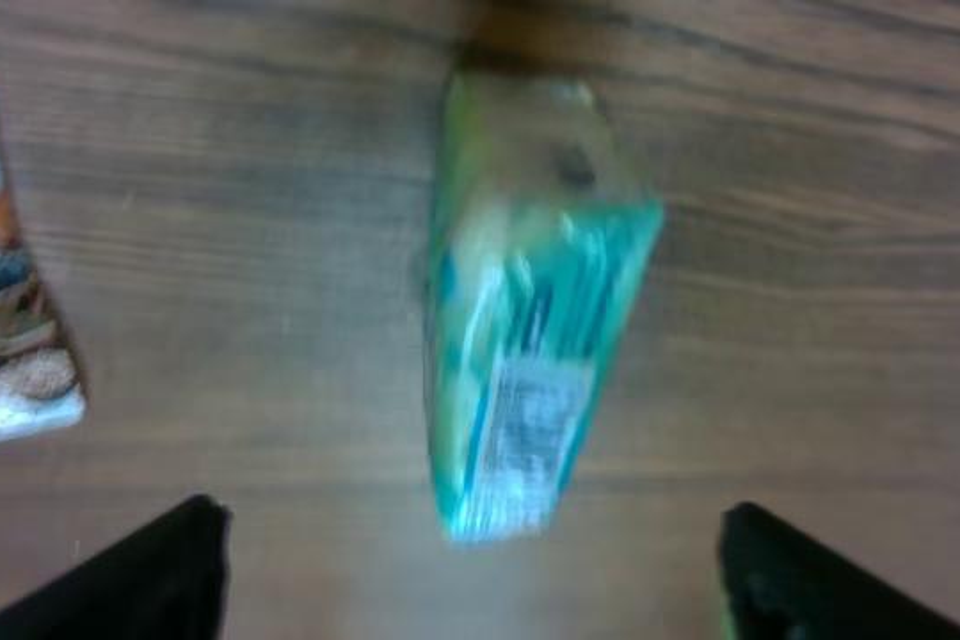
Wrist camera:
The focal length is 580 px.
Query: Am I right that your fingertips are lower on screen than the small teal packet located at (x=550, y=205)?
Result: Yes.
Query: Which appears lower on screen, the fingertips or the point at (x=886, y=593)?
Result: In the picture, the point at (x=886, y=593) appears lower than the fingertips.
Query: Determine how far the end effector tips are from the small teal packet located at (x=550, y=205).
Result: I'd put it at 5.4 cm.
